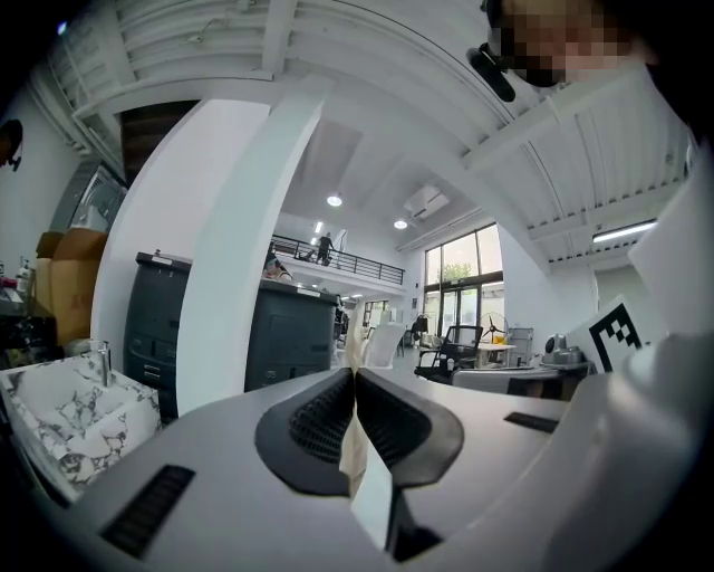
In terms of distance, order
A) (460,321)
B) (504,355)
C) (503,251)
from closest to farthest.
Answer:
(504,355) → (503,251) → (460,321)

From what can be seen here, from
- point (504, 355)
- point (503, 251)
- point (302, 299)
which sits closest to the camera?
point (302, 299)

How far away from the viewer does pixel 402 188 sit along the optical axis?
4.966 meters

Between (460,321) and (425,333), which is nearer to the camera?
(460,321)

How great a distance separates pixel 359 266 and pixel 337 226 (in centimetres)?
177.2

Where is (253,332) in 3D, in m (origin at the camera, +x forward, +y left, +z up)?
(0.719, 0.483, -0.223)

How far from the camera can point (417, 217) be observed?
18.614ft

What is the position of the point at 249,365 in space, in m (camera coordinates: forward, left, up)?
(0.684, 0.505, -0.384)

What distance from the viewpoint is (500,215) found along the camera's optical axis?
1639mm

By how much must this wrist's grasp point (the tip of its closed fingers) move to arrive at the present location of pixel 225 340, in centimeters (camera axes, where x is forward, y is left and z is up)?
(33.4, 41.7, -12.0)

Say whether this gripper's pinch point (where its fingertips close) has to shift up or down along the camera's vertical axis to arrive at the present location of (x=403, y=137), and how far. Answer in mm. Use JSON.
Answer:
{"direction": "up", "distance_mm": 1243}

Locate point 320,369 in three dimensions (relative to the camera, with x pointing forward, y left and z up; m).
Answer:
(0.906, 0.198, -0.484)

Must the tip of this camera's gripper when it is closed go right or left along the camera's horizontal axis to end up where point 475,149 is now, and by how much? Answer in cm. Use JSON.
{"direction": "right", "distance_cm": 113.5}

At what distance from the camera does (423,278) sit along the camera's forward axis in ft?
21.000

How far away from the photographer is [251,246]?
51.0cm

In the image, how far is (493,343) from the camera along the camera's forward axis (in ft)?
10.561

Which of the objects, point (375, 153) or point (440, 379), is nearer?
point (440, 379)

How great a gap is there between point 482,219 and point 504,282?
215.0 centimetres

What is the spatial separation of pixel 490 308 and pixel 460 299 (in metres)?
1.040

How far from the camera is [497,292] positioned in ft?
12.941

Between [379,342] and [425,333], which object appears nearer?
[379,342]

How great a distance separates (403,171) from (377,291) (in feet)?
14.271

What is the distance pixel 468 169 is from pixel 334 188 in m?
5.049

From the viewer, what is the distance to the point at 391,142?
112.6 cm

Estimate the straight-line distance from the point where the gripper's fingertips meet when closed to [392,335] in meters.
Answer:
1.348

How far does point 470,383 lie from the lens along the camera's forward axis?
0.425ft

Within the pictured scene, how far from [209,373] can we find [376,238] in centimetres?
681.5
